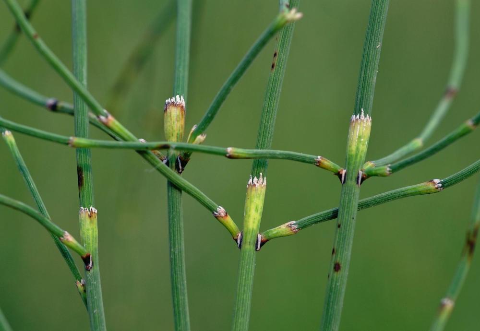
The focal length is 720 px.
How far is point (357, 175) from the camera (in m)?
0.12
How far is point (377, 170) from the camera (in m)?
0.12
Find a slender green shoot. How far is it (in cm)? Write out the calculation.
Location: (241, 71)
Edges: (183, 157), (293, 9)
Apparent size = √((293 − 183)² + (157 − 9)²) = 184 px
Actual size ≈ 3.0 cm
Distance = focal length × actual size / apparent size = 720 × 3.0 / 184 = 11.7 cm
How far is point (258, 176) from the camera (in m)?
0.13
